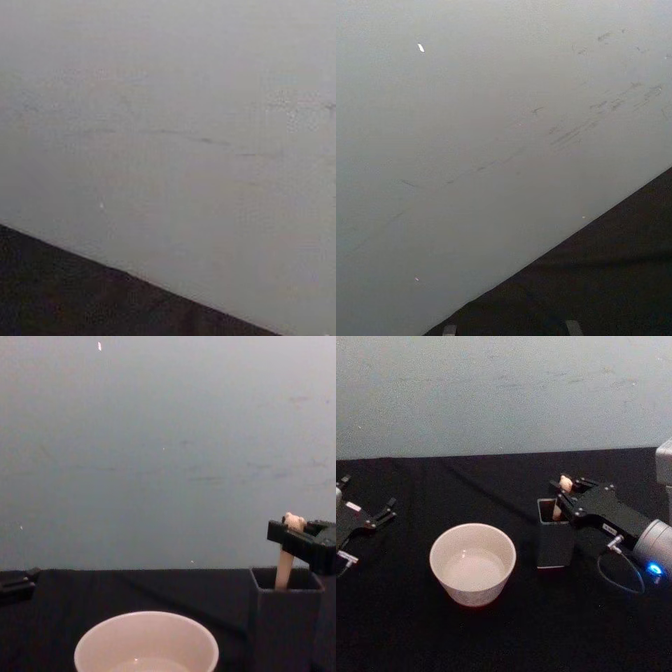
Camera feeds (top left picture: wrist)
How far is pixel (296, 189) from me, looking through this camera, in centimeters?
Approx. 45.6 cm.
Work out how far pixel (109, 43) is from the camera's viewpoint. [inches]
Approx. 21.8 in.
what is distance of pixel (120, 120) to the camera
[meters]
Approx. 0.570 m.
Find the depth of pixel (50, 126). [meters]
Approx. 0.647 m.
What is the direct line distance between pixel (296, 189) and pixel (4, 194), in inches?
Approx. 18.0 in.
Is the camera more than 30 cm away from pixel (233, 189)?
Yep.
